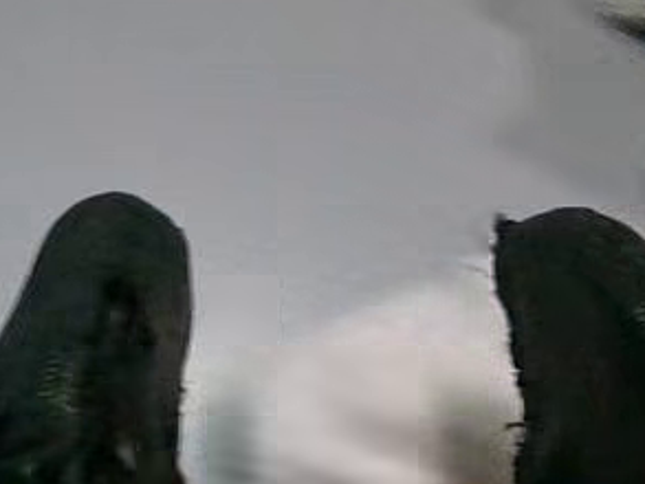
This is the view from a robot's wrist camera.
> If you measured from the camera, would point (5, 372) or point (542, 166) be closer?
point (5, 372)
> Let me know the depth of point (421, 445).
166 millimetres
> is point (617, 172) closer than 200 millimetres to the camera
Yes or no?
no
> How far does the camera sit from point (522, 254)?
98 millimetres
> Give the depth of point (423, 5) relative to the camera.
367 millimetres
